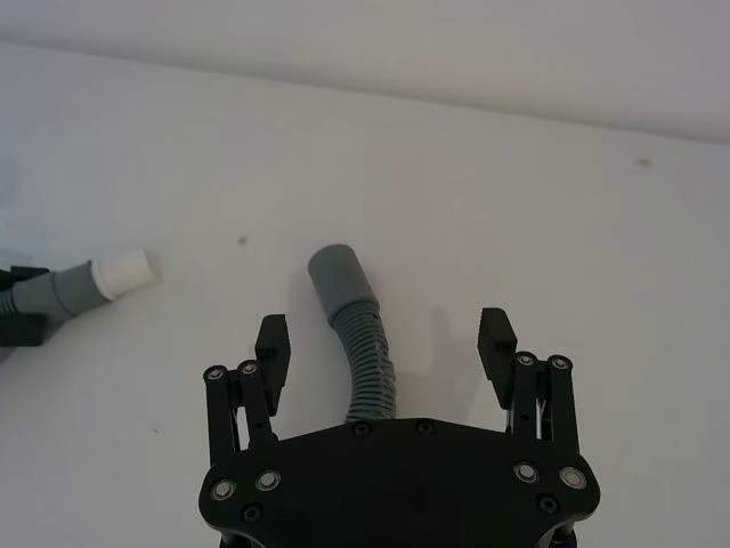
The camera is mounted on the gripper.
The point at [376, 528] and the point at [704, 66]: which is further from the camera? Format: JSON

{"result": "point at [704, 66]"}

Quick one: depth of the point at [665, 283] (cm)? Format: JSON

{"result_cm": 24.9}

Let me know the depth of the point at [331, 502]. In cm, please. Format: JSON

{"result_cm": 9.8}

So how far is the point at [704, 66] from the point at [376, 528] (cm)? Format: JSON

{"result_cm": 34.8}

